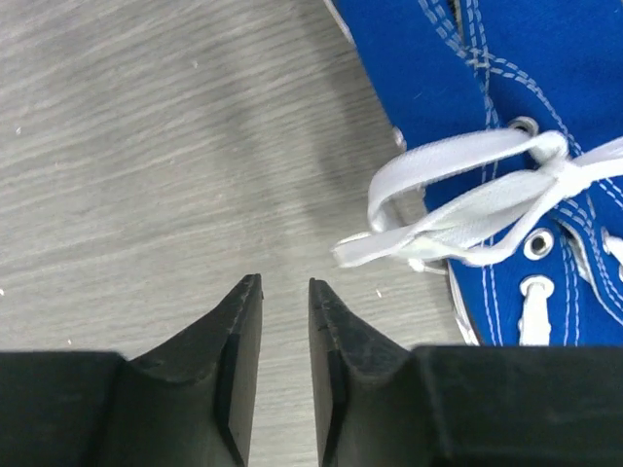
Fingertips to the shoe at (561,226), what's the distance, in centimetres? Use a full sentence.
Measured from the fingertips, the shoe at (561,226) is 9.2 cm away.
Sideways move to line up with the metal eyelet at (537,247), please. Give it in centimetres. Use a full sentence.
To be in line with the metal eyelet at (537,247), the fingertips should slide 8.1 cm to the right.
